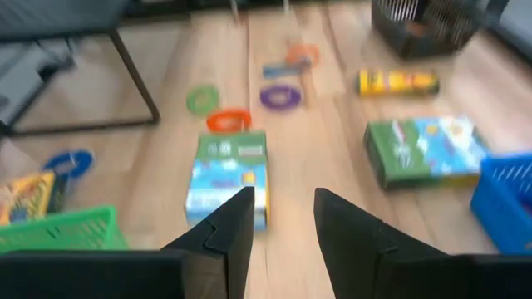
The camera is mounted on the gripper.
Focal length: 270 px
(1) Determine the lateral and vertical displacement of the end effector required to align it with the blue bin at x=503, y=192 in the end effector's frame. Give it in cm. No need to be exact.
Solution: You'd move 16 cm right and 4 cm down.
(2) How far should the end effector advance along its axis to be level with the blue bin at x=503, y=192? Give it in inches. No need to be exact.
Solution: The blue bin at x=503, y=192 is 3 in ahead.
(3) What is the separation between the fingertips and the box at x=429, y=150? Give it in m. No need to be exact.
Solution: Around 0.21 m to the box at x=429, y=150.
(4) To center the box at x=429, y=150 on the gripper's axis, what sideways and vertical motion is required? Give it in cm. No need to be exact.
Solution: You'd move 15 cm right and 4 cm down.
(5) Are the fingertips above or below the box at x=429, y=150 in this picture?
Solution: The fingertips appear below the box at x=429, y=150 in the picture.
